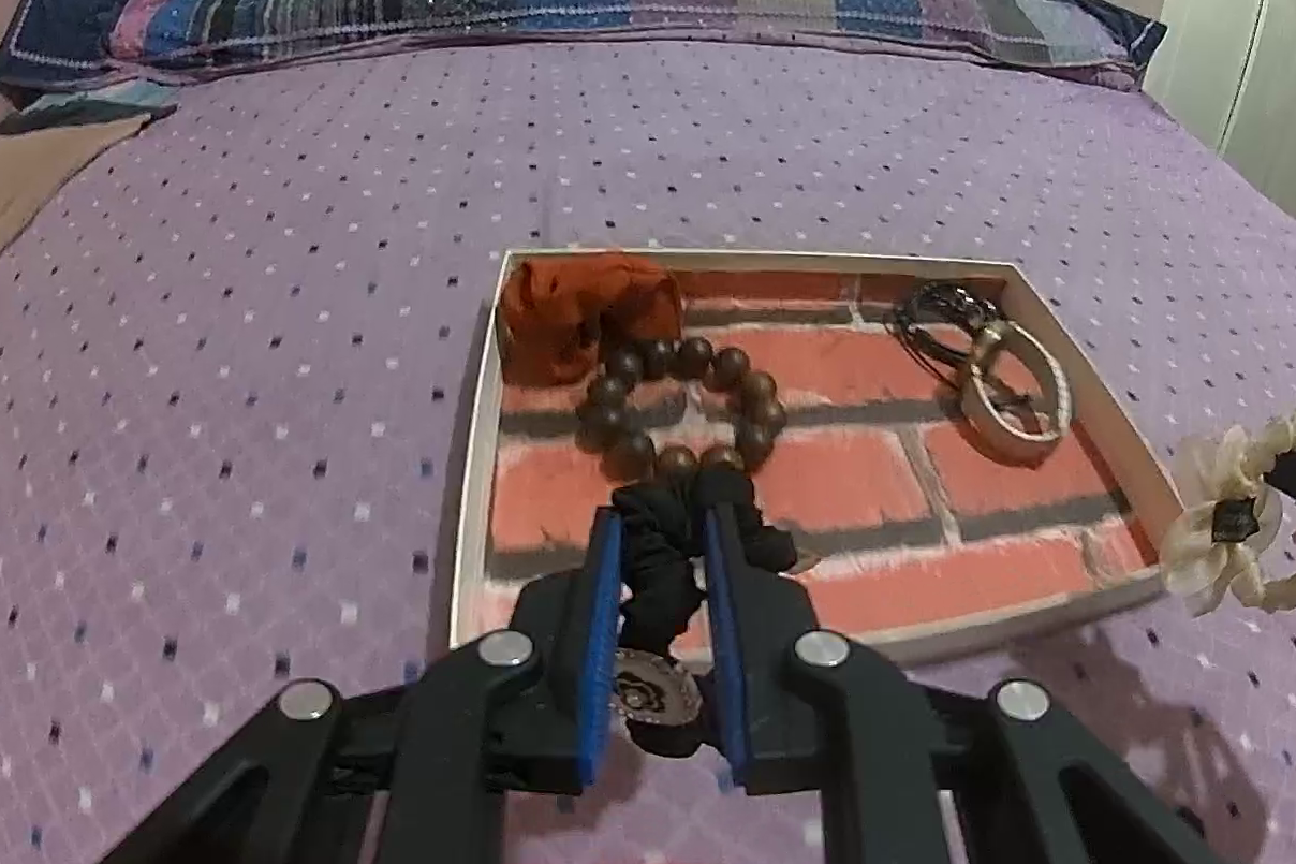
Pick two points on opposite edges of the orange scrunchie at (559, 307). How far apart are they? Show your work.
Actual span ≈ 9.4 cm
Opposite edges: (502, 325), (680, 308)
Span in the image = √((680 − 502)² + (325 − 308)²) = 179 px
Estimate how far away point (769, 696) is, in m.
0.069
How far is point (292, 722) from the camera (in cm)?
5.5
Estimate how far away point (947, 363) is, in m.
0.371
